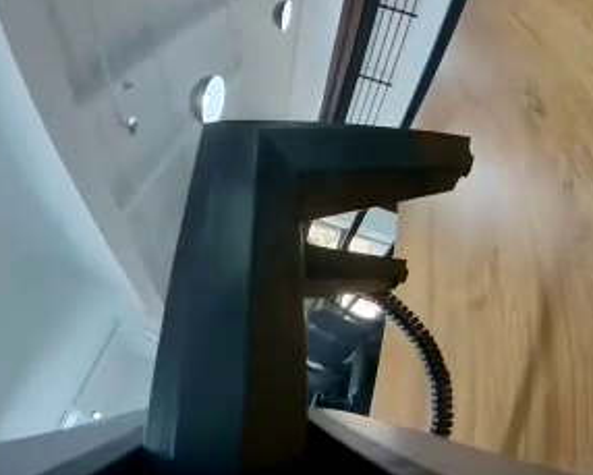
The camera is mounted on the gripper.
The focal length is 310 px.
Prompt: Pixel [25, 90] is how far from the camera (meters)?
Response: 0.982

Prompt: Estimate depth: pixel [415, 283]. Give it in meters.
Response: 0.457

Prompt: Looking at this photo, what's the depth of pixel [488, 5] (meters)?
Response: 0.414

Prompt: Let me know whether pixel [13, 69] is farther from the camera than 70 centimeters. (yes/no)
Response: Yes

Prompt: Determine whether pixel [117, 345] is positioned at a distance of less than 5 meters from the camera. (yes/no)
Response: Yes

